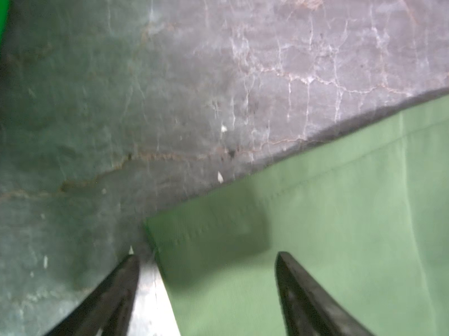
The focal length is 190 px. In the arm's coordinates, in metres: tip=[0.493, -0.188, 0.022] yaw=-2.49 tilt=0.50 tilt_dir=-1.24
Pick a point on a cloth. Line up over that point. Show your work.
Cloth: pixel (368, 205)
Spot straight below the gripper: (206, 261)
Offset right in the image ≈ 0.096 m
Offset up in the image ≈ 0.025 m
Image right, in the arm's axes = (cos(yaw), sin(yaw)) = (cos(-2.49), sin(-2.49)) = (-0.795, -0.606)
Image up, in the arm's axes = (-sin(yaw), cos(yaw)) = (0.606, -0.795)
Move = offset right · image right + offset up · image up = 0.096 · (-0.795, -0.606) + 0.025 · (0.606, -0.795) = (-0.061, -0.078) m
New position = tip + move = (0.493, -0.188) + (-0.061, -0.078) = (0.432, -0.266) m
Distance to move = √((-0.061)² + (-0.078)²) = 0.099 m
Lined up before the move (within 0.02 m)? 0.099 ≥ 0.02, so no
